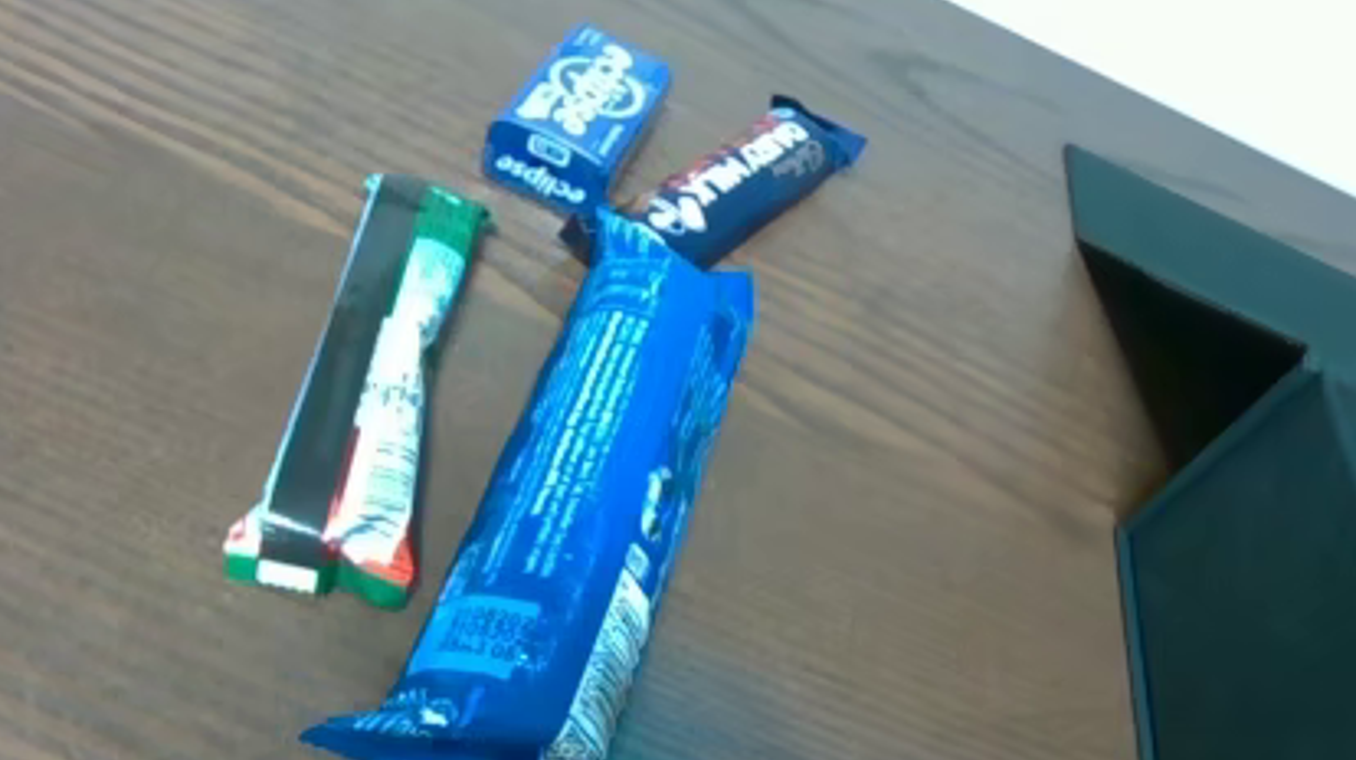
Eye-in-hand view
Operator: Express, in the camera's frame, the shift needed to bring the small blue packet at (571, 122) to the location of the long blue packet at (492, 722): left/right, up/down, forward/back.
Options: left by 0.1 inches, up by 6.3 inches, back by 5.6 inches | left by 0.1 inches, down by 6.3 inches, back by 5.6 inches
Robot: left by 0.1 inches, down by 6.3 inches, back by 5.6 inches
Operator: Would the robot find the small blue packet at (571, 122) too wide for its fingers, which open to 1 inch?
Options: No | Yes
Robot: Yes
